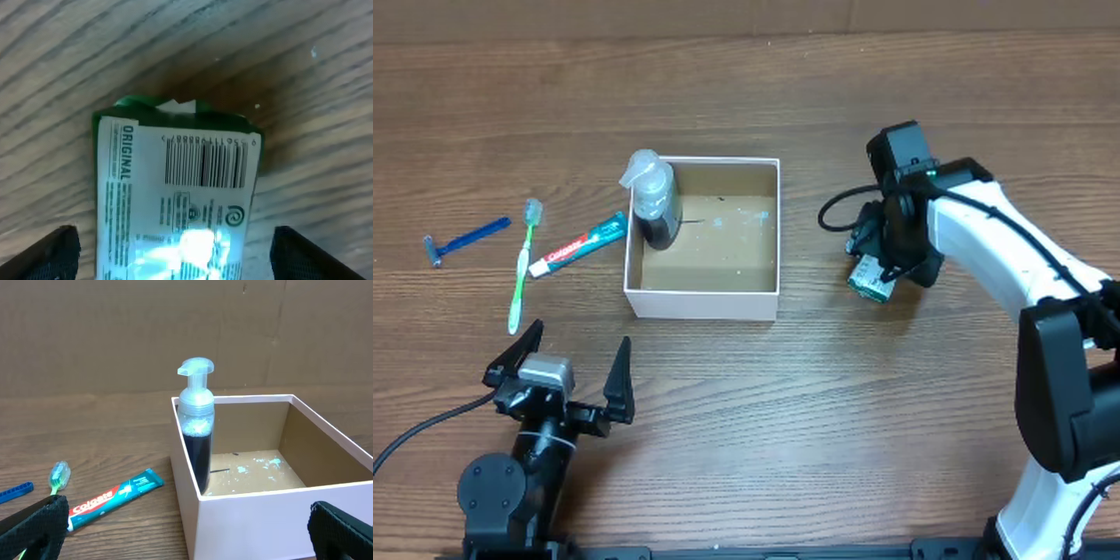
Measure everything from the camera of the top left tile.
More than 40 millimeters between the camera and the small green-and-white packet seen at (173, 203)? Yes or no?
yes

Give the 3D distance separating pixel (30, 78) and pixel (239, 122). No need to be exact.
approx. 9 centimeters

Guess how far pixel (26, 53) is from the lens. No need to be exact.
approx. 11 centimeters

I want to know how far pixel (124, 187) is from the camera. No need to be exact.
approx. 9 centimeters

